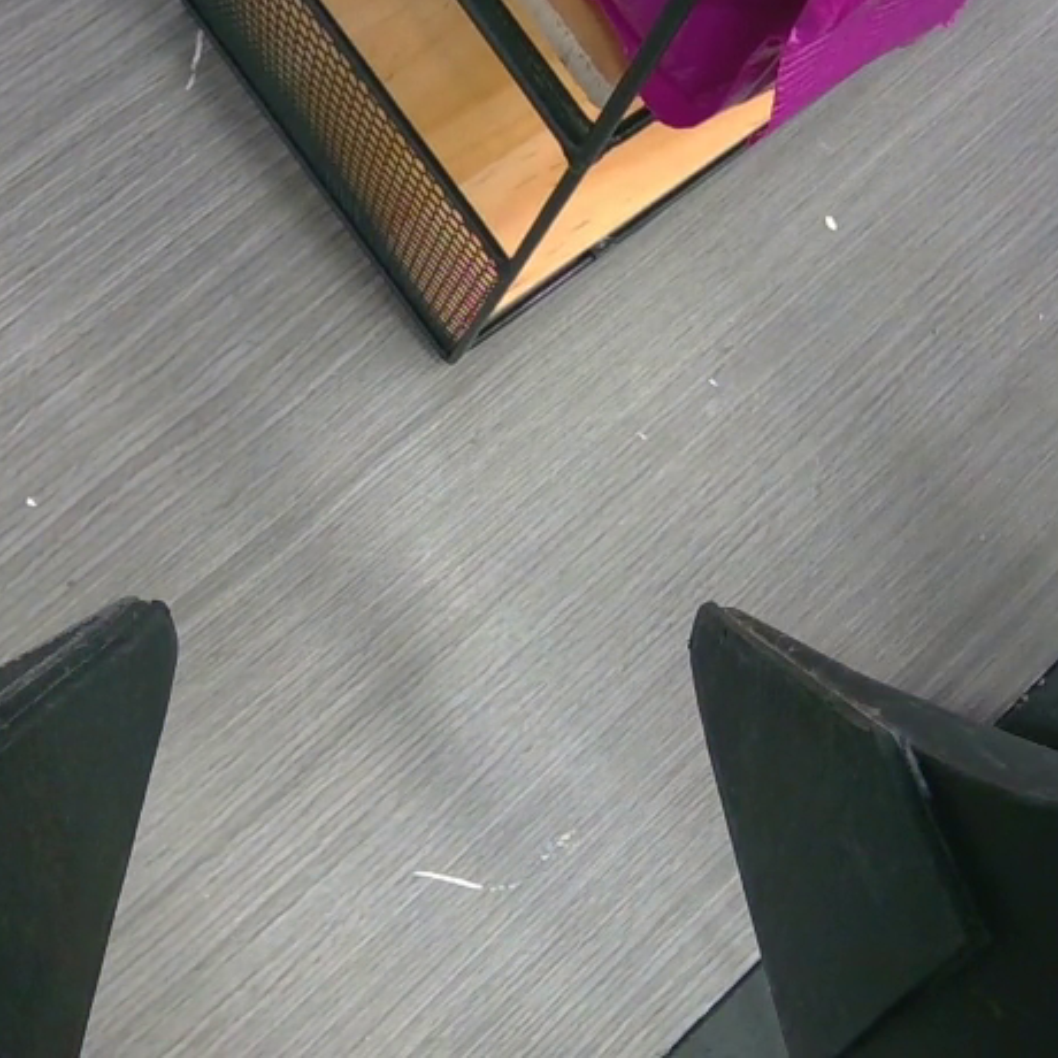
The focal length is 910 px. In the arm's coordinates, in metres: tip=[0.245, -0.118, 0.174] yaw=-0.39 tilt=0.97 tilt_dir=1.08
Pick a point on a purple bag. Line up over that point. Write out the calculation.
Purple bag: pixel (787, 21)
Going straight down, the gripper lands at: (367, 606)
Error right in the image ≈ 0.046 m
Error up in the image ≈ 0.084 m
Image right, in the arm's axes = (cos(yaw), sin(yaw)) = (cos(-0.39), sin(-0.39)) = (0.925, -0.380)
Image up, in the arm's axes = (-sin(yaw), cos(yaw)) = (0.380, 0.925)
Move = error right × image right + error up × image up = 0.046 × (0.925, -0.380) + 0.084 × (0.380, 0.925) = (0.074, 0.060) m
New position = tip + move = (0.245, -0.118) + (0.074, 0.060) = (0.319, -0.058) m
Length of the move = √(0.074² + 0.060²) = 0.095 m
Lined up to begin with (within 0.02 m)? 0.095 ≥ 0.02, so no
